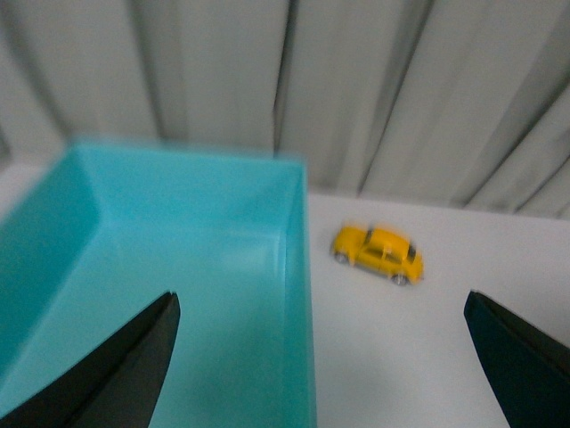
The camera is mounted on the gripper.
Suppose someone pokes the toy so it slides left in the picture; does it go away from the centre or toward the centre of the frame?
toward the centre
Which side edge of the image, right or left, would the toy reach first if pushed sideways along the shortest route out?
right
